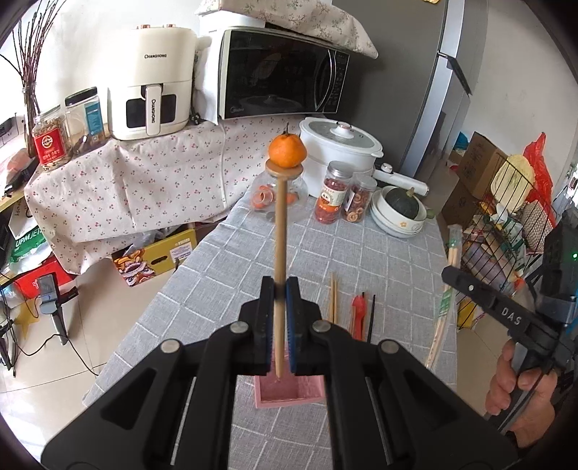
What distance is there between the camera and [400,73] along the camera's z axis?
1.937ft

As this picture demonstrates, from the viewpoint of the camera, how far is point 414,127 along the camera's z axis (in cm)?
65.6

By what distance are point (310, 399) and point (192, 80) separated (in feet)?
2.300

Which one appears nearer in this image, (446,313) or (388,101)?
(446,313)

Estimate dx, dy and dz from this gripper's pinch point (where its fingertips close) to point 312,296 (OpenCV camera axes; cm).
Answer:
(6.1, 9.0, 25.9)

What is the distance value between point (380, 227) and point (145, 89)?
2.229 feet

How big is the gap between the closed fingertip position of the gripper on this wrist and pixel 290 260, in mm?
316

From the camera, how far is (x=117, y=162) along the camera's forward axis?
419mm

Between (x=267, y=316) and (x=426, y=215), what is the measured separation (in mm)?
637

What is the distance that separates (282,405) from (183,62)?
669 millimetres

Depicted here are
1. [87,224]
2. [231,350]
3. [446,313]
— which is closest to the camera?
[231,350]

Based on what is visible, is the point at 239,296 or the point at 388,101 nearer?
the point at 239,296

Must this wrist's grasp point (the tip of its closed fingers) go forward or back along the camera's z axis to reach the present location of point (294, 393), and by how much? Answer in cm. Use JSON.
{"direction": "forward", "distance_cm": 12.8}

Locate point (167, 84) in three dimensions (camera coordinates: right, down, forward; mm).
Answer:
(-261, -336, 393)

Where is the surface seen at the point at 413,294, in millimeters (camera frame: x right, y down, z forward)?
(300, 149, 414)

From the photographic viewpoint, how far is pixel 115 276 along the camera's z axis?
59.4cm

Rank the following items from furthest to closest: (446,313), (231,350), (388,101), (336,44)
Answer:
(388,101) → (336,44) → (446,313) → (231,350)

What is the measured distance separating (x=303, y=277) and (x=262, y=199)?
0.205 m

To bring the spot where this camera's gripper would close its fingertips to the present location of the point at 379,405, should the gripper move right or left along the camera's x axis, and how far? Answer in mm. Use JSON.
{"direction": "right", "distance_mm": 33}

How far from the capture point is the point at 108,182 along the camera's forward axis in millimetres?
424

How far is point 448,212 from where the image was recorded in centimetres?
110.5

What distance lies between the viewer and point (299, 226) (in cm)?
51.9

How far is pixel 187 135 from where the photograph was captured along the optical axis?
510mm

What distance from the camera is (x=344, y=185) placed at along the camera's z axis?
474 mm

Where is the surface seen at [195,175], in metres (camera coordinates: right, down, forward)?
(-0.240, -0.152, 0.597)

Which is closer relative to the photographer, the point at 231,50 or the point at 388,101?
the point at 231,50

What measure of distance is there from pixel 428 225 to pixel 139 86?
0.895m
